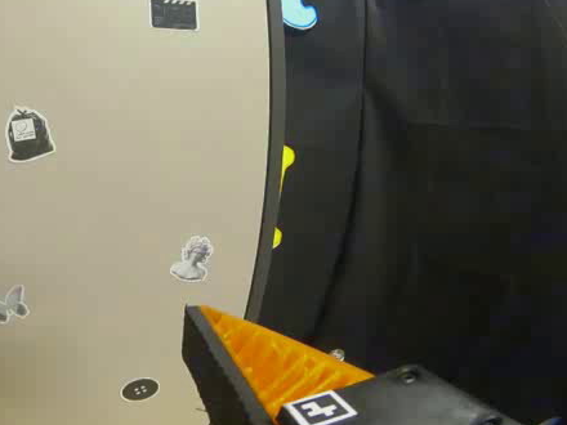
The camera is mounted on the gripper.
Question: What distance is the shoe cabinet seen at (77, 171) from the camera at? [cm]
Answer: about 32.6 centimetres

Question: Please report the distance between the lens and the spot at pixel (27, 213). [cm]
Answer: about 31.2 centimetres

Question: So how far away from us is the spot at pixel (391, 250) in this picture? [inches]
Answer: about 43.8 inches

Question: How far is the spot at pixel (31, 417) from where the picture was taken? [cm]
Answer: about 36.8 centimetres

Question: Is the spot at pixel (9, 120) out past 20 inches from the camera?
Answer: no

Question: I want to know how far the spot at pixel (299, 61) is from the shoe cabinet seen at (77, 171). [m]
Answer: about 0.776 metres

